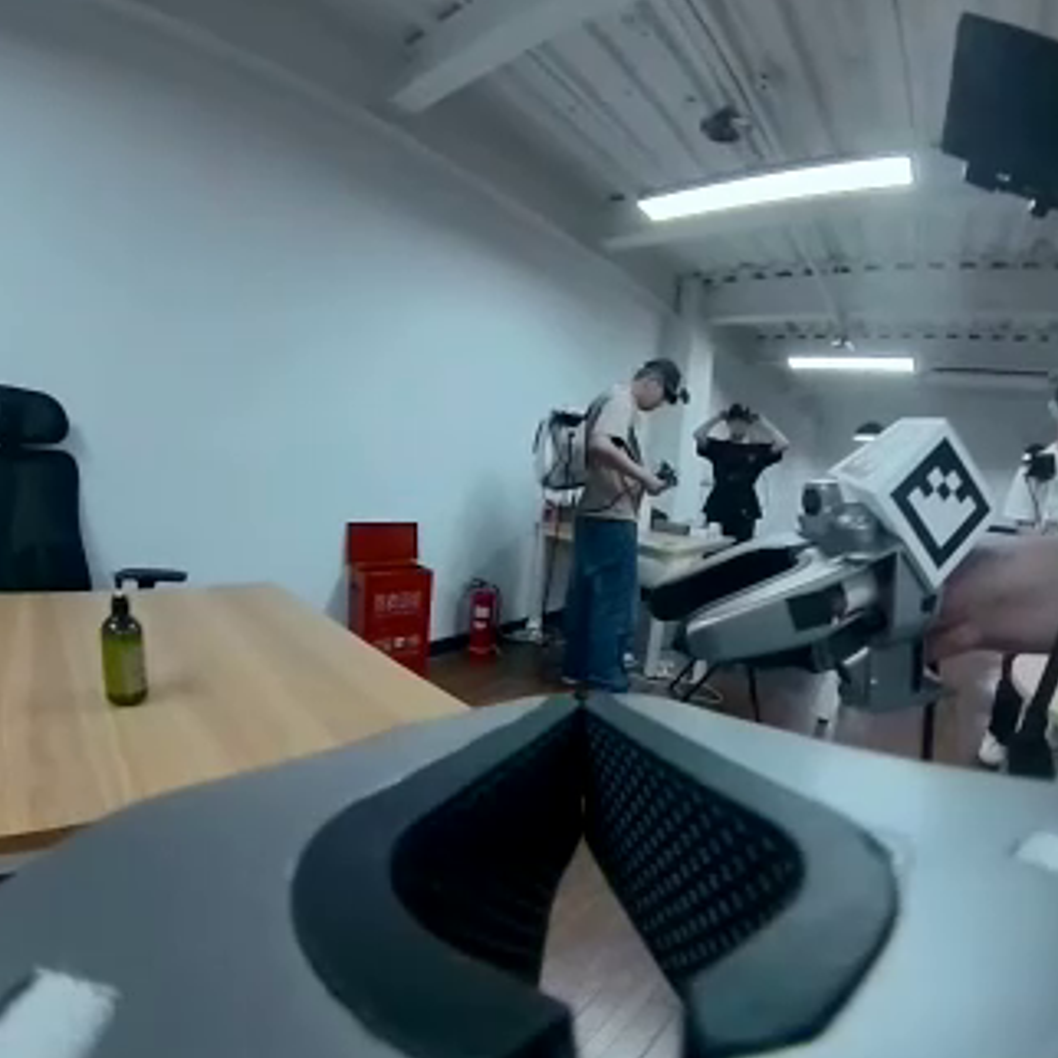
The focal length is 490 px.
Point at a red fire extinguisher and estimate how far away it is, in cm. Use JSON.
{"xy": [481, 596], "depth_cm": 224.8}
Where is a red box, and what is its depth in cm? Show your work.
Location: (386, 576)
Opposite edges: (349, 598), (432, 598)
Apparent size = 432 - 349 = 83 px
Real size ≈ 30.8 cm
Depth = focal length * real size / apparent size = 490 * 30.8 / 83 = 181.8 cm
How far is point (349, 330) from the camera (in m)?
1.670
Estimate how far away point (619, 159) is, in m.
2.237
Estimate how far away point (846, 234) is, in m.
2.793
